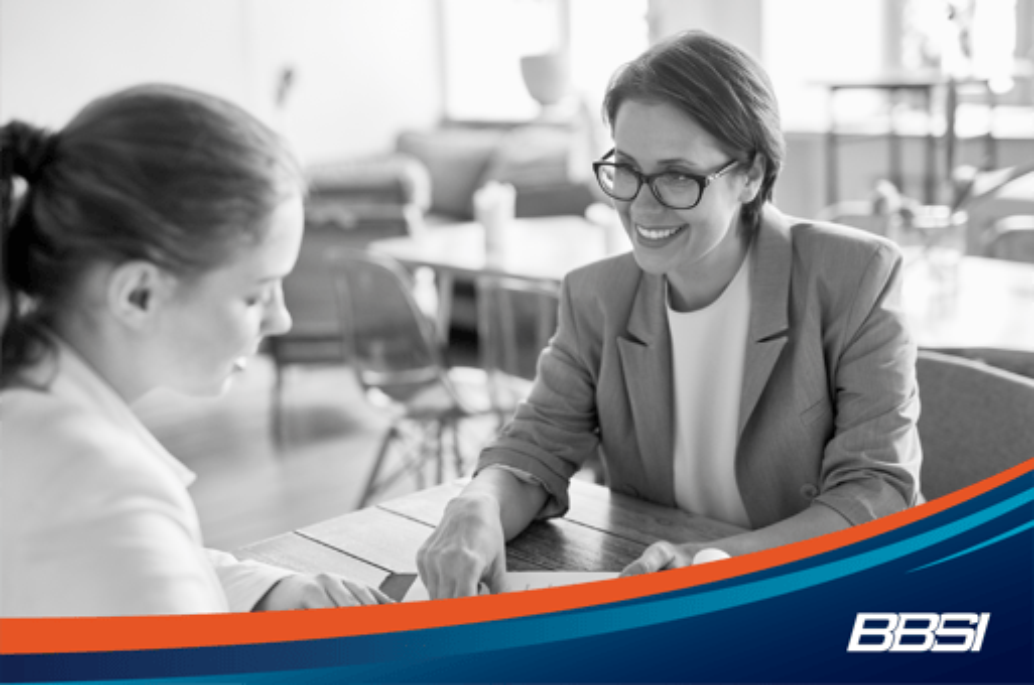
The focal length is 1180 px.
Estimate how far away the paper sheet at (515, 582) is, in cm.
128.5
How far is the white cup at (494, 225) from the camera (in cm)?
366.4
